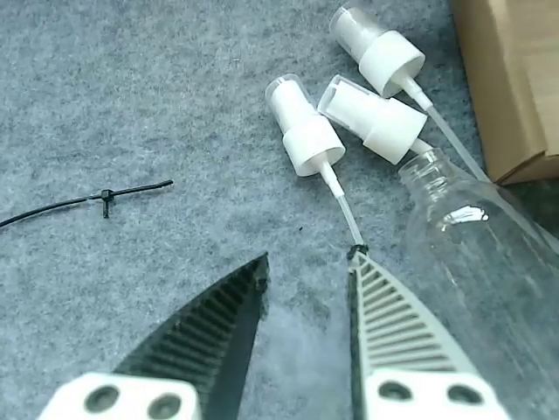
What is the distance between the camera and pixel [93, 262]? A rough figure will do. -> 0.20 m
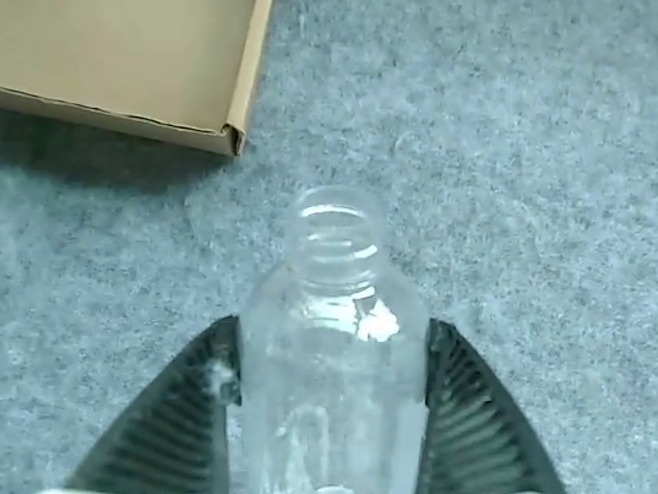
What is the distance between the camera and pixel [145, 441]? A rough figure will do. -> 0.09 m
